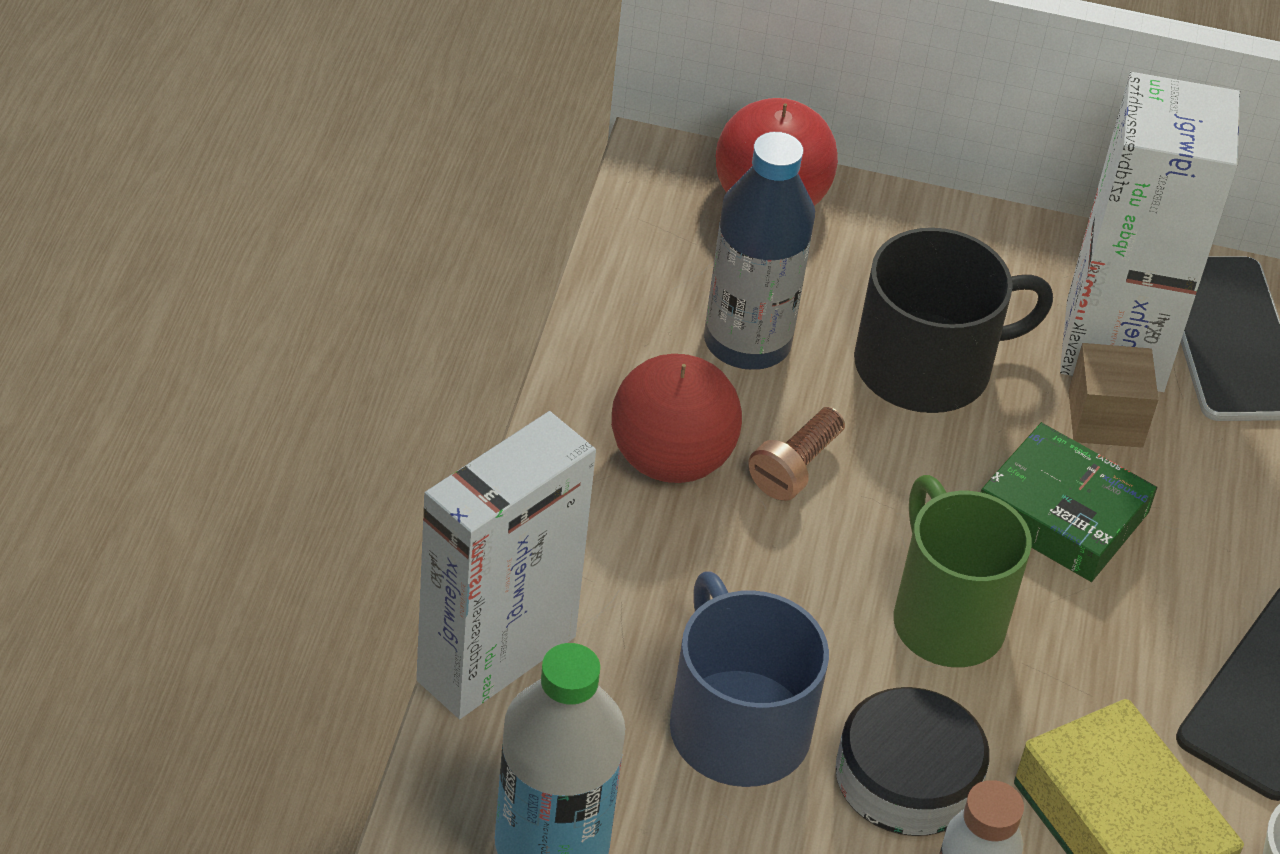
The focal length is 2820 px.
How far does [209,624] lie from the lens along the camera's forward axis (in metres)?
2.532

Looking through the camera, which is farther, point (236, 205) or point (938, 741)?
point (236, 205)

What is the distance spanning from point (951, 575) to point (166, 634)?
1.080 m

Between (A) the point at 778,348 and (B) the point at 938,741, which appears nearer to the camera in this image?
(B) the point at 938,741

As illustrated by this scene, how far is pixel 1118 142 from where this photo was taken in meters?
1.751

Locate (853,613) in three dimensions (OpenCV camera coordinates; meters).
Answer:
(0.129, 0.113, 1.710)

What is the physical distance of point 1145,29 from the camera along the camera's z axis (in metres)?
1.889

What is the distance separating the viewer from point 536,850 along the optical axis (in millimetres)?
1517

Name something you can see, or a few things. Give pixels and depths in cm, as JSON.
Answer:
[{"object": "block", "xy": [1113, 395], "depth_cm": 178.9}]

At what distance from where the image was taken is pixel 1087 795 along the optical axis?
158.3cm

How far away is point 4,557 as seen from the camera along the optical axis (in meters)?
2.564

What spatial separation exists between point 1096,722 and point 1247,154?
50.6 centimetres

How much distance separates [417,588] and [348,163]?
0.576 metres

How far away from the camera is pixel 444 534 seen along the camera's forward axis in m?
1.531

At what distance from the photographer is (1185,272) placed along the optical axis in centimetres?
177.8

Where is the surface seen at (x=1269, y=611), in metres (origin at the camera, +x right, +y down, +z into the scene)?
(0.386, 0.113, 1.728)

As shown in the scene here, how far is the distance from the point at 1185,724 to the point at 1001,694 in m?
0.109
